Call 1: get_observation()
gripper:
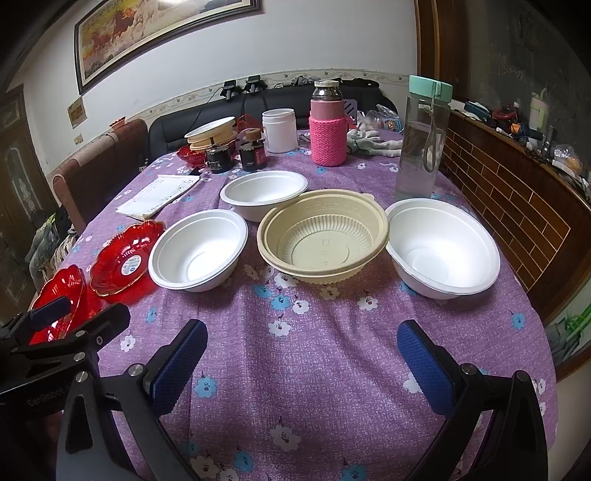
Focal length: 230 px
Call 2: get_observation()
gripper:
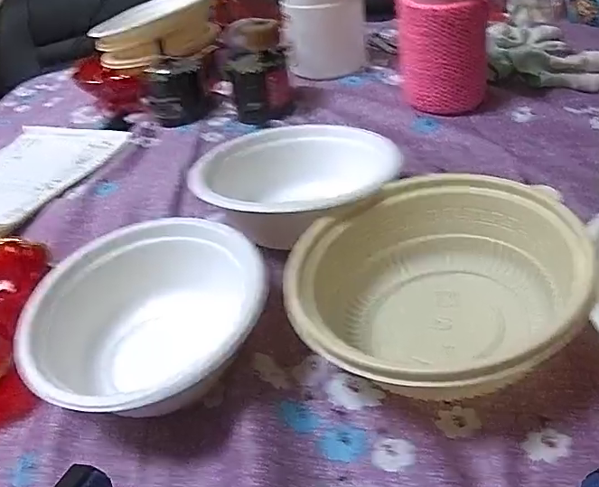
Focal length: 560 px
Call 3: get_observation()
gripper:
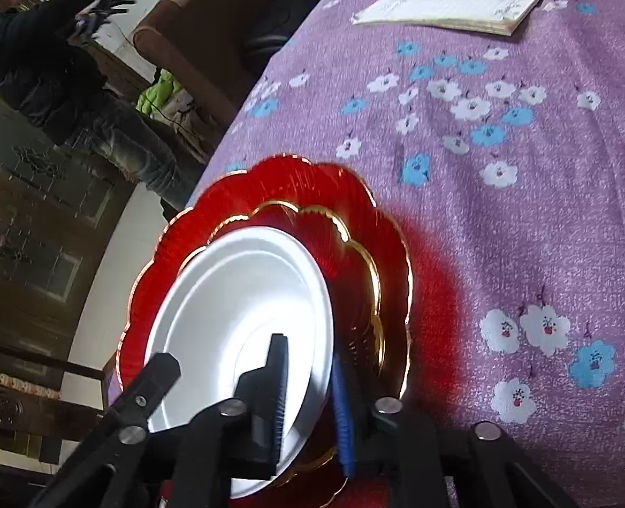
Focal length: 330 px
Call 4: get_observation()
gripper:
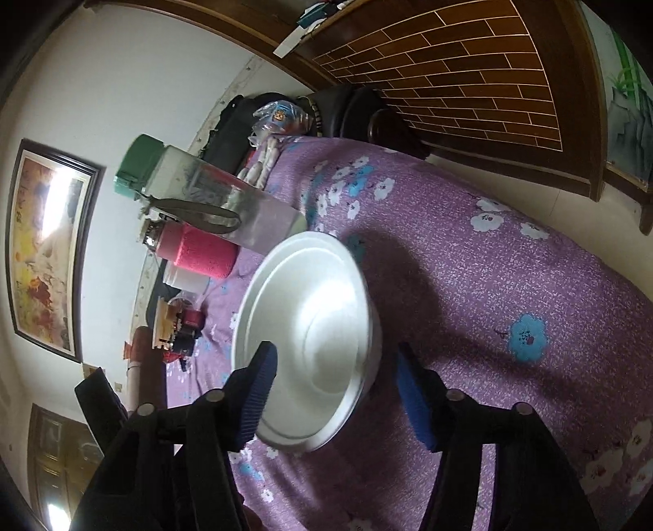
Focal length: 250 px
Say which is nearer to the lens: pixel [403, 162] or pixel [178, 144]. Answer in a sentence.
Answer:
In this photo, of pixel [403, 162] and pixel [178, 144], the one closer to the camera is pixel [403, 162].
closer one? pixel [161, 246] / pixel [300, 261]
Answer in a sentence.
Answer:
In this photo, of pixel [161, 246] and pixel [300, 261], the one closer to the camera is pixel [300, 261].
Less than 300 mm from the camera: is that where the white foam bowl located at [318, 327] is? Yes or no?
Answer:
Yes.
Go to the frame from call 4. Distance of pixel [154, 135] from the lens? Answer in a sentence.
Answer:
From the lens, pixel [154, 135] is about 1110 mm away.
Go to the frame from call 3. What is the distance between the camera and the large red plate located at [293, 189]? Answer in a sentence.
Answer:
The distance from the camera to the large red plate located at [293, 189] is 180 mm.
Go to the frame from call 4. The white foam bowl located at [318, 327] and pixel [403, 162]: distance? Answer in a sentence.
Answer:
A string stretched from the white foam bowl located at [318, 327] to pixel [403, 162] would measure 158 mm.
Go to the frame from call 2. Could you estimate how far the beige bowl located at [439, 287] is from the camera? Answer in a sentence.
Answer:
Looking through the camera, the beige bowl located at [439, 287] is about 299 mm away.
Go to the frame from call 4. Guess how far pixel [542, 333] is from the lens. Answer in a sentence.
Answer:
The z-distance from the camera to pixel [542, 333] is 82 mm.
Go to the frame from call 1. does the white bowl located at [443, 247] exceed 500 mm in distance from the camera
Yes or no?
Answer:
No.
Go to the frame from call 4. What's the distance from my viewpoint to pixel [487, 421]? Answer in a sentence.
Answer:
The photo places pixel [487, 421] at a depth of 62 mm.
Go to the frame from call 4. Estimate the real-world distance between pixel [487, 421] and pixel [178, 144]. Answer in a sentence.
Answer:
The distance of pixel [487, 421] from pixel [178, 144] is about 1830 mm.
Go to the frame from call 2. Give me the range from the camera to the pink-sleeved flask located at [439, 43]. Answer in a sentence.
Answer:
The range from the camera to the pink-sleeved flask located at [439, 43] is 430 mm.
